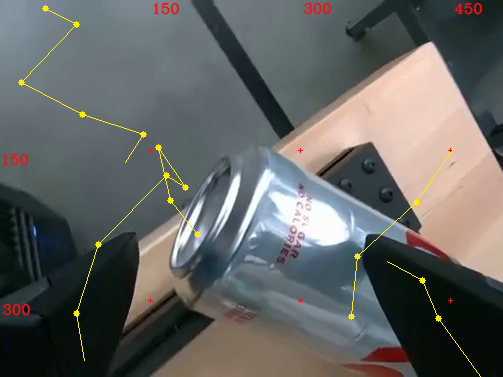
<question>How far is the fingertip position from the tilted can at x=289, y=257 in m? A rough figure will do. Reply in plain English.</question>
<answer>approx 0.01 m</answer>
